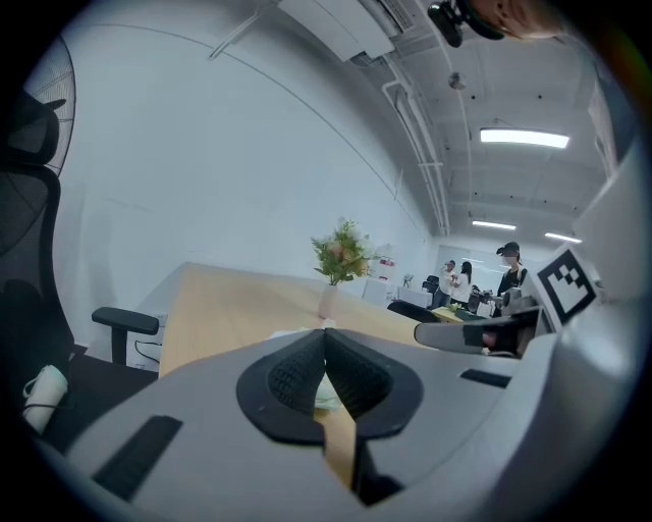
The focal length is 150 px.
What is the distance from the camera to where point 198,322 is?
0.895ft

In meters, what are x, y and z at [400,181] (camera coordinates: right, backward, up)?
(1.236, -2.230, 1.254)

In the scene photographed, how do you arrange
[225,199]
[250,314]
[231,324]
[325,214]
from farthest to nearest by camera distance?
[325,214] → [225,199] → [250,314] → [231,324]

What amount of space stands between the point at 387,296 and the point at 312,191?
58.33 inches

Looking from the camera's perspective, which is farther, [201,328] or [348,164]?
[348,164]

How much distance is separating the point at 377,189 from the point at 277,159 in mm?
1323

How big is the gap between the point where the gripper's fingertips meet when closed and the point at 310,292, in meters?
0.753

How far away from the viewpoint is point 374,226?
1.860 m

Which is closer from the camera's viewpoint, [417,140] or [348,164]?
[348,164]

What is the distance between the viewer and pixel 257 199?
878 millimetres

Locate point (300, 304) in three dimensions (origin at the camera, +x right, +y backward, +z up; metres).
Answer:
(-0.106, -0.611, -0.191)

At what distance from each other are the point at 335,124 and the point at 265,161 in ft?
2.754

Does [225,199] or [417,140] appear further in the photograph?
[417,140]

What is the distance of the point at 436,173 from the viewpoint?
2005 millimetres

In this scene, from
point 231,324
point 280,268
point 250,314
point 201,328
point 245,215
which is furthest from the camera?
point 280,268

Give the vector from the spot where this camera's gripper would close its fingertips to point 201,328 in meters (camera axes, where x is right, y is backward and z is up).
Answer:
(-0.275, -0.149, -0.099)

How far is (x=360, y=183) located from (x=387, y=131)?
1230 mm

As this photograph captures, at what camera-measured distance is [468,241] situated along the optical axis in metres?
3.943

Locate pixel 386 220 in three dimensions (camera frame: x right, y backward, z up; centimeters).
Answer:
(86.4, -206.3, 53.1)

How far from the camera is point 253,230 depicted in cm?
90.0

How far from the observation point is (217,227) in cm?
75.3

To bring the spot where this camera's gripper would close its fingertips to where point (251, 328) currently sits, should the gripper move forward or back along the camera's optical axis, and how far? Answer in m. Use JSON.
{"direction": "forward", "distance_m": 0.226}

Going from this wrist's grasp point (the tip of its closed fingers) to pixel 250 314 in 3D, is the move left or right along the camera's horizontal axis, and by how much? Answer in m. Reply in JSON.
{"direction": "left", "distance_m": 0.227}

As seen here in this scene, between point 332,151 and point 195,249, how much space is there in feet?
4.236

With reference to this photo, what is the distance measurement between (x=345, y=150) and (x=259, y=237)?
116.7cm

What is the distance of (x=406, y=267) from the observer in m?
3.047

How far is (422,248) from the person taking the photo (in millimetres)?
3734
